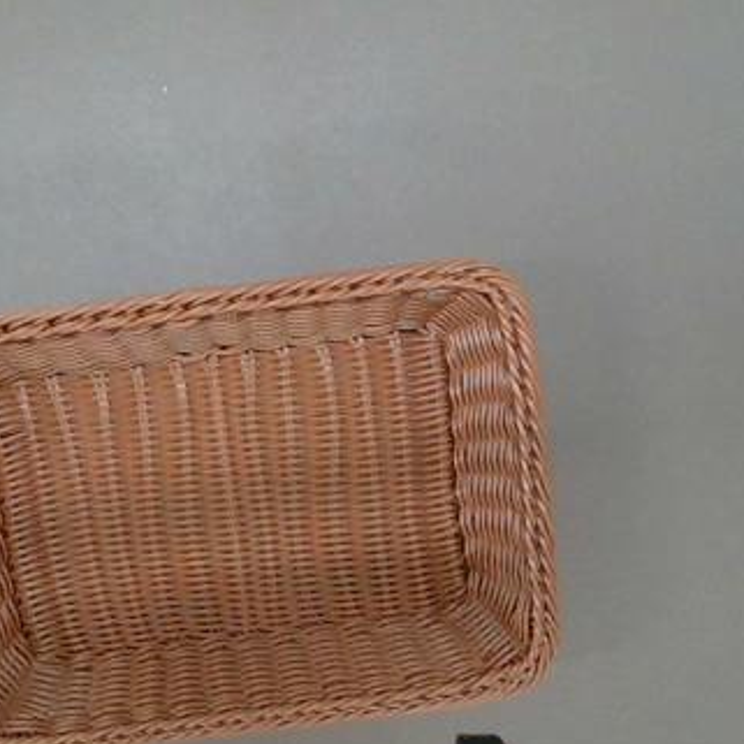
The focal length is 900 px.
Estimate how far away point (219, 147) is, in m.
0.52
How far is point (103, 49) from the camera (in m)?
0.51
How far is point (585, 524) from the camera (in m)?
0.55
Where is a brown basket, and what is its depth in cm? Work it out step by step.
Pixel: (249, 508)
Edges: (198, 290), (252, 729)
Apparent span = √((252 − 198)² + (729 − 290)²) = 442 px
Physical span ≈ 23.9 cm
Depth = focal length × physical span ÷ apparent span = 900 × 23.9 ÷ 442 = 48.7 cm
